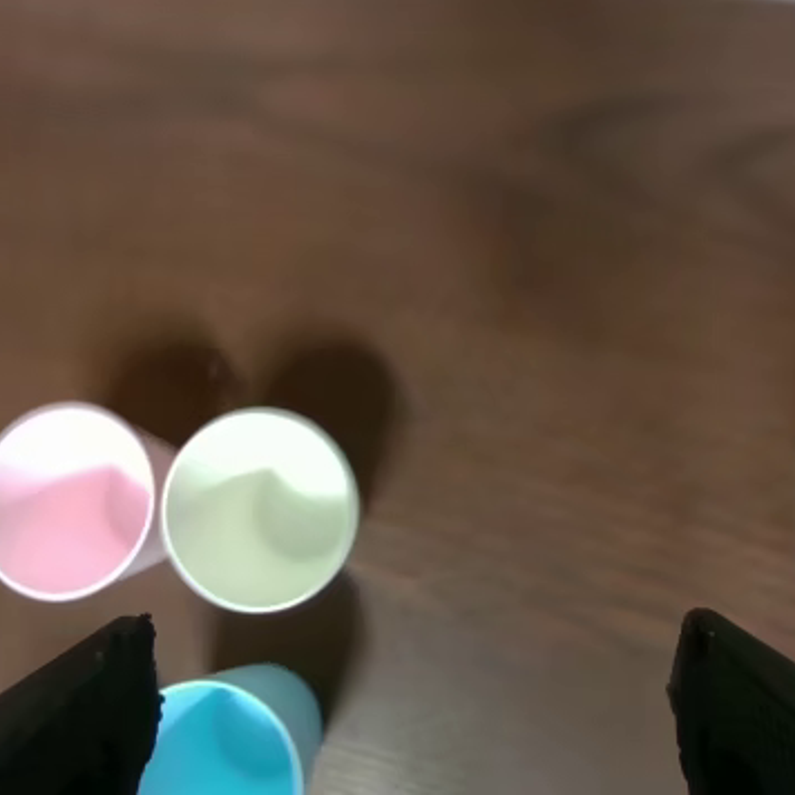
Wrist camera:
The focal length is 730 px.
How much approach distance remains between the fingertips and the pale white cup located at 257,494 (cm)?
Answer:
19.9cm
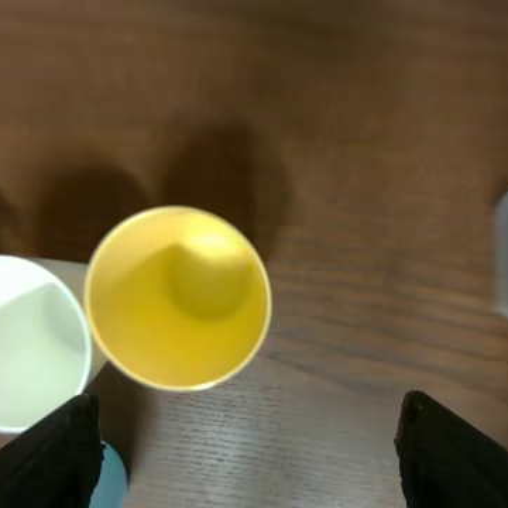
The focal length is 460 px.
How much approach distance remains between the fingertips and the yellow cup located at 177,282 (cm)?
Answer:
16.4cm
